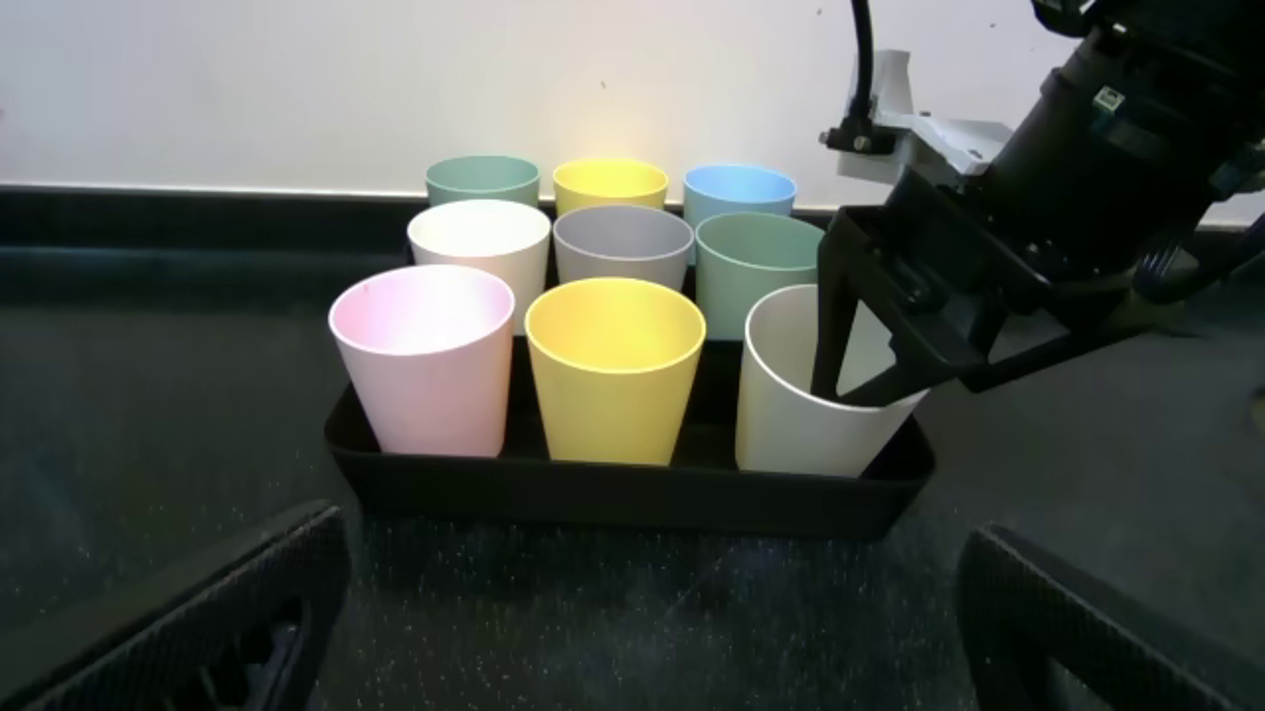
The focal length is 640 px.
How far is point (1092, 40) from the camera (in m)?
0.178
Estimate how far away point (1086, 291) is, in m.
0.177
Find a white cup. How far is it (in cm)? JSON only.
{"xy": [805, 435], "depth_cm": 25.3}
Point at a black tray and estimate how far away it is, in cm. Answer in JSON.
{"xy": [516, 486], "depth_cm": 27.4}
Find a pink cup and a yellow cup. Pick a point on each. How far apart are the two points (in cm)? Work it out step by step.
Pink cup: at (420, 318), depth ≈ 30.1 cm
Yellow cup: at (617, 328), depth ≈ 30.2 cm
Difference across the image ≈ 9.3 cm
Depth difference = 30.2 - 30.1 = 0.1 cm
Distance = sqrt(difference across the image^2 + depth difference^2) = sqrt(9.3^2 + 0.1^2) = 9.3 cm
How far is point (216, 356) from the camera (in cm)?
38.5
